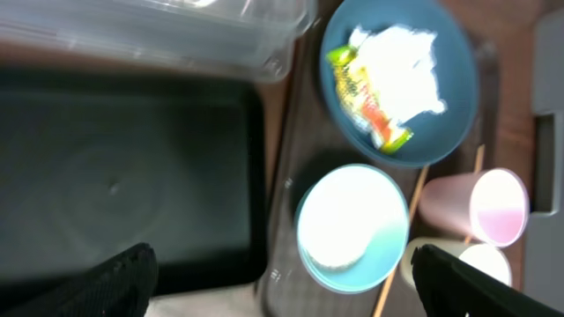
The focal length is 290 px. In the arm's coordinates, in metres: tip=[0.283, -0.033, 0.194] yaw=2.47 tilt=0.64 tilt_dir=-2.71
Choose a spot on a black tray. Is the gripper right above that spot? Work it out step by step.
Black tray: pixel (132, 152)
Where the gripper would land: (217, 212)
Gap right in the picture ≈ -0.079 m
Gap up in the picture ≈ 0.055 m
Picture right, in the arm's axes = (cos(yaw), sin(yaw)) = (cos(2.47), sin(2.47)) = (-0.783, 0.622)
Picture up, in the arm's axes = (-sin(yaw), cos(yaw)) = (-0.622, -0.783)
Move = gap right · picture right + gap up · picture up = -0.079 · (-0.783, 0.622) + 0.055 · (-0.622, -0.783) = (0.028, -0.092) m
Target = tip + move = (0.283, -0.033) + (0.028, -0.092) = (0.311, -0.125) m
Length of the move = √(0.028² + (-0.092)²) = 0.096 m
Lined up (within 0.02 m)? 0.096 ≥ 0.02, so no
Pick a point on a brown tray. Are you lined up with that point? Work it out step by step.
Brown tray: pixel (318, 150)
Where the gripper would land: (217, 212)
Gap right in the picture ≈ 0.108 m
Gap up in the picture ≈ 0.068 m
Picture right, in the arm's axes = (cos(yaw), sin(yaw)) = (cos(2.47), sin(2.47)) = (-0.783, 0.622)
Picture up, in the arm's axes = (-sin(yaw), cos(yaw)) = (-0.622, -0.783)
Move = gap right · picture right + gap up · picture up = 0.108 · (-0.783, 0.622) + 0.068 · (-0.622, -0.783) = (-0.127, 0.014) m
Target = tip + move = (0.283, -0.033) + (-0.127, 0.014) = (0.156, -0.019) m
Length of the move = √((-0.127)² + 0.014²) = 0.128 m
Lined up (within 0.02 m)? 0.128 ≥ 0.02, so no
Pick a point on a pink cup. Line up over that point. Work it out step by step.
Pink cup: pixel (472, 203)
Where the gripper would land: (217, 212)
Gap right in the picture ≈ 0.232 m
Gap up in the picture ≈ 0.012 m
Picture right, in the arm's axes = (cos(yaw), sin(yaw)) = (cos(2.47), sin(2.47)) = (-0.783, 0.622)
Picture up, in the arm's axes = (-sin(yaw), cos(yaw)) = (-0.622, -0.783)
Move = gap right · picture right + gap up · picture up = 0.232 · (-0.783, 0.622) + 0.012 · (-0.622, -0.783) = (-0.189, 0.135) m
Target = tip + move = (0.283, -0.033) + (-0.189, 0.135) = (0.094, 0.102) m
Length of the move = √((-0.189)² + 0.135²) = 0.232 m
Lined up already (within 0.02 m)? 0.232 ≥ 0.02, so no
